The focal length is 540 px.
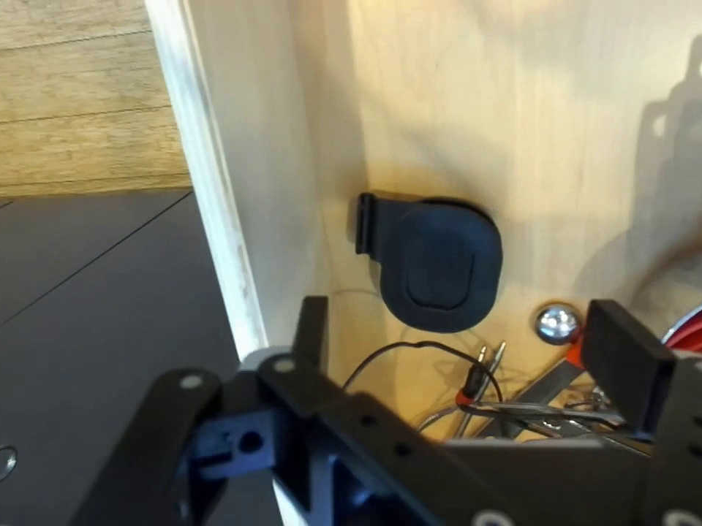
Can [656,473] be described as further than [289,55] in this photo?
No

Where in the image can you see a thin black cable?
(423, 343)

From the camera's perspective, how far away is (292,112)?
0.22 m

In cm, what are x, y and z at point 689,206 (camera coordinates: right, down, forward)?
(14.0, -2.3, 22.1)

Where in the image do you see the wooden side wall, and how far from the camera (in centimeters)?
(265, 147), 19.1 centimeters

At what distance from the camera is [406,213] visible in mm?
235

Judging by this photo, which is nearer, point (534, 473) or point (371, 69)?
point (534, 473)

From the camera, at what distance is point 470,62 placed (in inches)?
8.42

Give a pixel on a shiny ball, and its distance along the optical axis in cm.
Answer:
(557, 323), 25.4 cm

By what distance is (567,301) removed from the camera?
0.823 ft

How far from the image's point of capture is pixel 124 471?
3.38 inches

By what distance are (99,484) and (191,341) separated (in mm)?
484

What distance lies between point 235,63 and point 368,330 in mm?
156

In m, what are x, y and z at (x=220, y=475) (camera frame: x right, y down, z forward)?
(-0.028, 0.045, 0.114)

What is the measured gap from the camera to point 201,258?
762mm

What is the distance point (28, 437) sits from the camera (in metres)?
0.45

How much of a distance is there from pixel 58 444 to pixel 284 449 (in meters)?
0.39

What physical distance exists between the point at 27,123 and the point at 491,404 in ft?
4.29

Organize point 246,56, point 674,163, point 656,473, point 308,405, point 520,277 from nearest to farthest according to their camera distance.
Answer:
point 656,473, point 308,405, point 246,56, point 674,163, point 520,277

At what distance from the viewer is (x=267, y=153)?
19.3 cm
